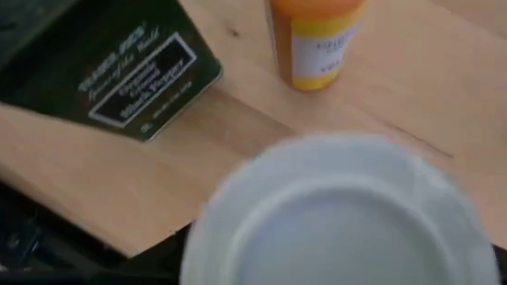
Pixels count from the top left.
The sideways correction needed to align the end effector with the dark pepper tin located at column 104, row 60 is 2.6 inches to the left.
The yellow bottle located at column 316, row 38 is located 2.3 inches from the end effector's fingertips.
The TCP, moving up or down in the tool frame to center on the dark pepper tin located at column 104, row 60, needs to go 2.1 inches up.
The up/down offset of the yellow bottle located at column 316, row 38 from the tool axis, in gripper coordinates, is 2.3 inches up.
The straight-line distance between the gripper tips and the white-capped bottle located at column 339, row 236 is 1.7 inches.
